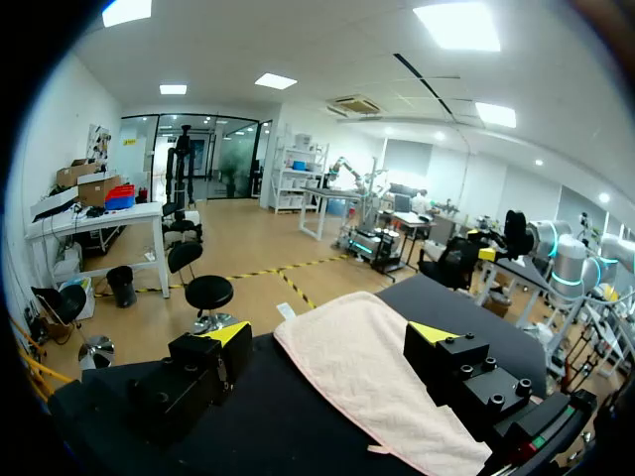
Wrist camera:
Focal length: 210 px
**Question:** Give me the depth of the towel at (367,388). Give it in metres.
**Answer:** 0.32

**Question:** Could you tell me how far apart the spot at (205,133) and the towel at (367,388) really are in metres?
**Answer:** 4.52

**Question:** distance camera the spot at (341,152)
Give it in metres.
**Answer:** 3.98

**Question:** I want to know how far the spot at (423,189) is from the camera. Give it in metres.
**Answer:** 3.80

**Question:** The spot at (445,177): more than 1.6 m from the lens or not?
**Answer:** yes

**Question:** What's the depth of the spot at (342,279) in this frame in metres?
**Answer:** 2.13

